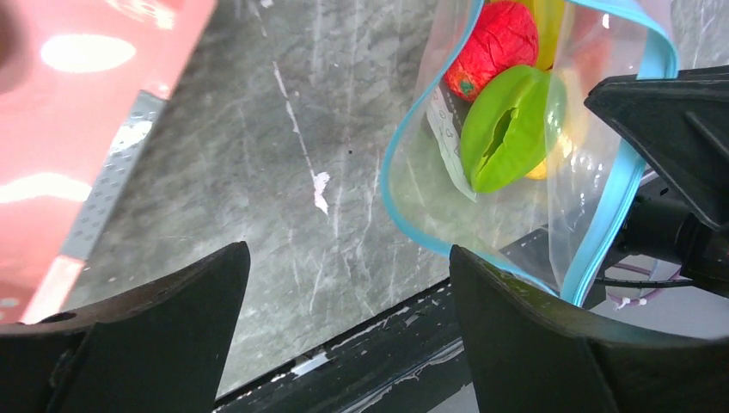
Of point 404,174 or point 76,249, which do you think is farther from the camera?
point 404,174

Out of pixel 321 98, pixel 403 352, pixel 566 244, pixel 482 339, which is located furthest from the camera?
pixel 403 352

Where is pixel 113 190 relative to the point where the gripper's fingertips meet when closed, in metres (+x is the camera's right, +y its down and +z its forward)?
(-0.103, -0.025, 0.010)

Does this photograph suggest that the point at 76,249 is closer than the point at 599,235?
Yes

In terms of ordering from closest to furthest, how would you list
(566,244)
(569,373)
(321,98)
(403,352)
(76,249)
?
1. (569,373)
2. (76,249)
3. (566,244)
4. (321,98)
5. (403,352)

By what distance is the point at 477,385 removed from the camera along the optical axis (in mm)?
112

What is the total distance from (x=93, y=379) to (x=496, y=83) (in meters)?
0.26

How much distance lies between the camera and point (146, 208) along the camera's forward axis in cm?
24.0

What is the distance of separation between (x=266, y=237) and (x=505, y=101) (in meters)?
0.19

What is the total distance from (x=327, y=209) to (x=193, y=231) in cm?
9.6

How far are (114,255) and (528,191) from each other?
1.153 feet

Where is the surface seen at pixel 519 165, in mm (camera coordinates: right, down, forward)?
(107, -29, 253)

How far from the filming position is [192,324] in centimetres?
10.1

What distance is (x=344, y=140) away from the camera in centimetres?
28.3

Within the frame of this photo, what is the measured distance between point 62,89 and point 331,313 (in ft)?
0.77

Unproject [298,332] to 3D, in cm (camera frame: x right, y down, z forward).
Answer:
(-5.2, 9.9, 29.8)

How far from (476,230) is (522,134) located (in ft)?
0.42

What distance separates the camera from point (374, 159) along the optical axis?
0.30 metres

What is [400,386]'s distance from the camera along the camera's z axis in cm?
34.1

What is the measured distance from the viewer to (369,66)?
280mm

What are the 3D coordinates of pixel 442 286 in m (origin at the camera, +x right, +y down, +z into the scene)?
(0.074, 0.072, 0.348)

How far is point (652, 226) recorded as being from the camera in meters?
0.38

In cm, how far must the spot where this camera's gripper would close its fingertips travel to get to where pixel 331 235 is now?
14.5

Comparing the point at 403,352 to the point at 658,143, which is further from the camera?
the point at 403,352

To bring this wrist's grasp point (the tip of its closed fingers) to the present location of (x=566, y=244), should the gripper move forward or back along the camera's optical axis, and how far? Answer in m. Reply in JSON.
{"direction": "forward", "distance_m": 0.061}

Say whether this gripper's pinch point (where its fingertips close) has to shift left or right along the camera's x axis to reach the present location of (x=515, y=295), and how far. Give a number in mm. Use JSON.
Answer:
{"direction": "right", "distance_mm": 44}

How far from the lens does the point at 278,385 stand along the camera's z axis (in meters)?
0.30
